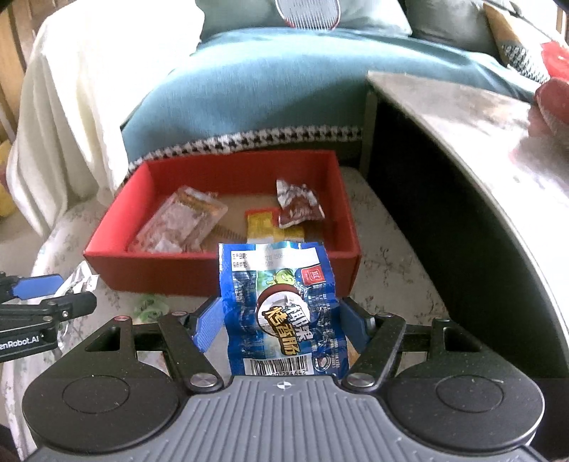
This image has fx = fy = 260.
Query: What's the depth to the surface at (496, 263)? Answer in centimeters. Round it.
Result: Depth: 15 cm.
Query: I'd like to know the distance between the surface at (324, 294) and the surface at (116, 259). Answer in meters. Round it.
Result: 0.21 m or so.
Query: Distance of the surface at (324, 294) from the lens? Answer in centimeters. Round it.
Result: Close to 14 cm.
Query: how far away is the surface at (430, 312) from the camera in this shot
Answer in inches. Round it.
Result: Roughly 9 in from the viewpoint.
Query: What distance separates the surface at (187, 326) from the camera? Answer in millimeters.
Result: It's about 93 mm away.
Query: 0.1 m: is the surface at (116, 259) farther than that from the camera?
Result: yes
